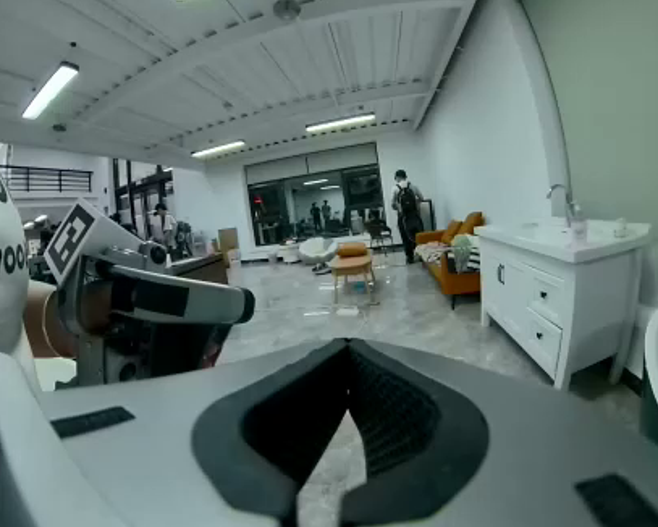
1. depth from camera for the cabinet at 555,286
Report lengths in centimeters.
81.5 centimeters
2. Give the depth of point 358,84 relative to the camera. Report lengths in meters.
3.004 meters
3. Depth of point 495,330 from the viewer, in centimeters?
163.6 centimeters
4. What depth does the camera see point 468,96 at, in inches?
80.5 inches
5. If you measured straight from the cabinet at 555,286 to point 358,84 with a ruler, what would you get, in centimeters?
358.9 centimeters
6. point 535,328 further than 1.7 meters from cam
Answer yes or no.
no
